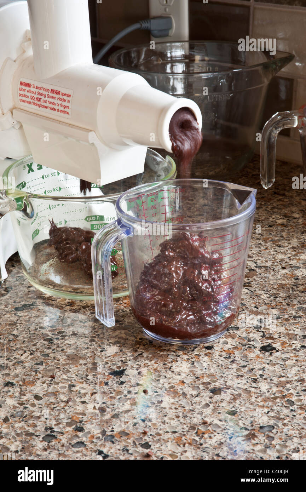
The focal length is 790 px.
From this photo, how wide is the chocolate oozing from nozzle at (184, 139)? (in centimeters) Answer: ~2.5 cm
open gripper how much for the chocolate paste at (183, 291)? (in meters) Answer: ~0.079 m
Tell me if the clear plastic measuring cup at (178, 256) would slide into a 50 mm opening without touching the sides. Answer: no
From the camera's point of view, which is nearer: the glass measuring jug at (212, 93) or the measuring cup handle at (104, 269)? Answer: the measuring cup handle
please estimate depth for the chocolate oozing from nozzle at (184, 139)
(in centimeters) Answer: ~62.3 cm
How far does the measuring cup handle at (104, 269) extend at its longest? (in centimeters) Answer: ~8.0 cm
